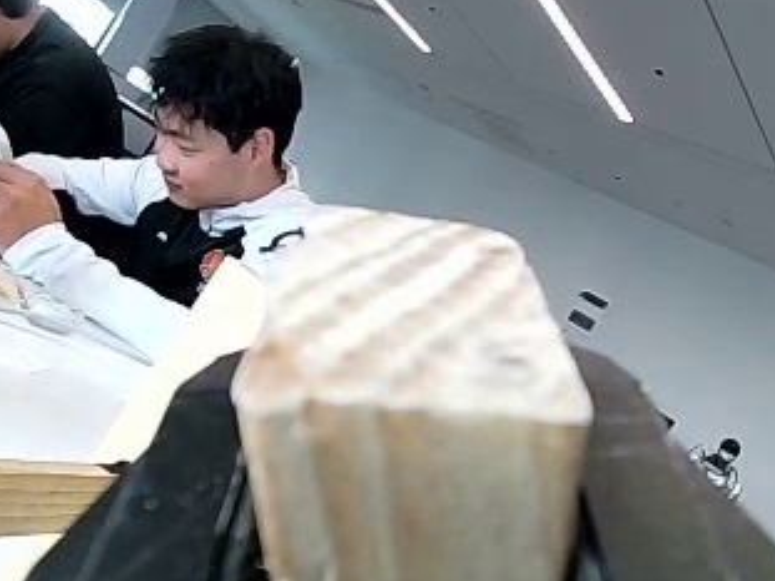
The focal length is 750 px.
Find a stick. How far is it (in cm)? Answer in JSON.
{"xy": [407, 390], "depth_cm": 6.0}
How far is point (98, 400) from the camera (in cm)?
72.5
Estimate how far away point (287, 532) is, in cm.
6.2
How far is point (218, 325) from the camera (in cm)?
31.5
